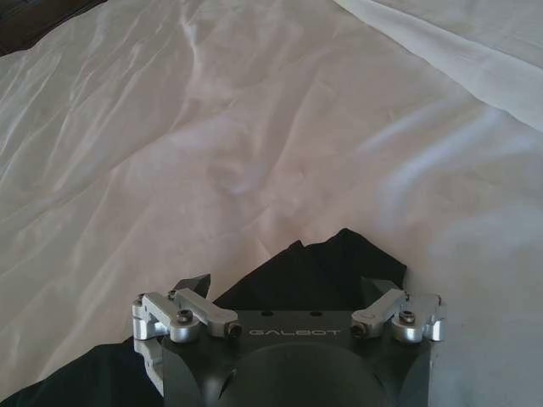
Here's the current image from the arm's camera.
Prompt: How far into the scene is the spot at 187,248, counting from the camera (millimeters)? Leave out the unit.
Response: 310

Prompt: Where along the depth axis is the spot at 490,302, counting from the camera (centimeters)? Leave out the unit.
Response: 18.9

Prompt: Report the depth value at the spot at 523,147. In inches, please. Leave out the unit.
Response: 9.1

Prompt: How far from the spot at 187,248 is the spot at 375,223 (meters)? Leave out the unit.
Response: 0.170

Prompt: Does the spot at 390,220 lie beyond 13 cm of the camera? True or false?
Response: true

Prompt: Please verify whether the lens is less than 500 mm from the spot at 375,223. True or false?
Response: true

